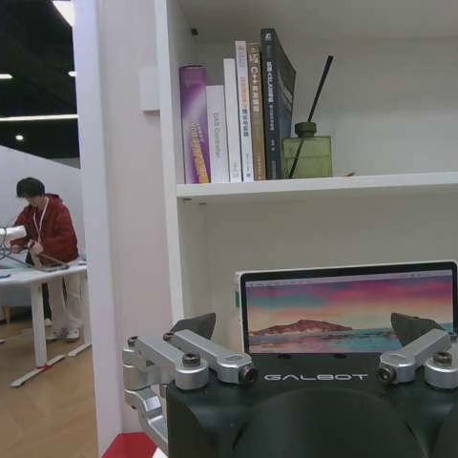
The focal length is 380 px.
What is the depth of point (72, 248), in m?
3.434
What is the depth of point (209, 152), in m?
0.632
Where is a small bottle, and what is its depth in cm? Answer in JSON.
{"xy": [314, 164], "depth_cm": 69.0}
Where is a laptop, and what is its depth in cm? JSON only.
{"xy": [335, 310], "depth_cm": 51.3}
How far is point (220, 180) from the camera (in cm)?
63.2
